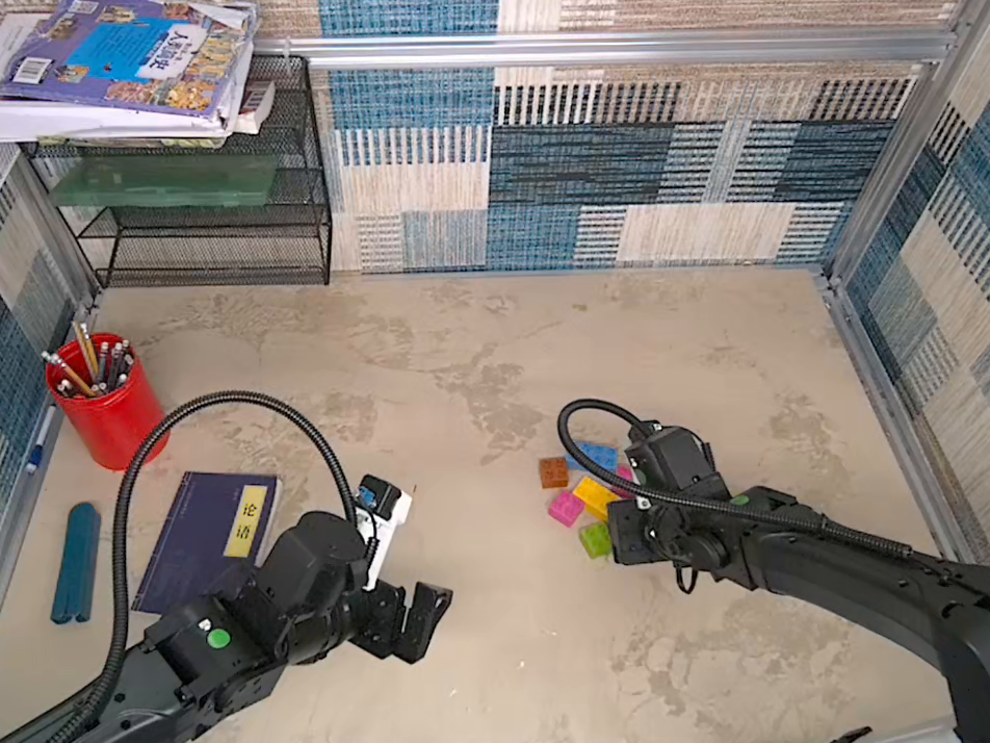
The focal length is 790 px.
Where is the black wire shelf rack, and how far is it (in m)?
(254, 203), 0.962 m
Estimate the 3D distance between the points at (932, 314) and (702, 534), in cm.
62.4
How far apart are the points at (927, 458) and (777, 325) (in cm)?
26.5
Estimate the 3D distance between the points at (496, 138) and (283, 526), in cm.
59.0
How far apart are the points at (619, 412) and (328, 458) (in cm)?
32.3
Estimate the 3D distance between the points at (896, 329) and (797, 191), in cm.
24.4
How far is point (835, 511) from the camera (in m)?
0.989
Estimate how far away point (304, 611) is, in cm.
59.9
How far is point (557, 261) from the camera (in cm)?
127.4
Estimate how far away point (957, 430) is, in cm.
101.6
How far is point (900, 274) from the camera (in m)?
1.129
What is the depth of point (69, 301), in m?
1.246
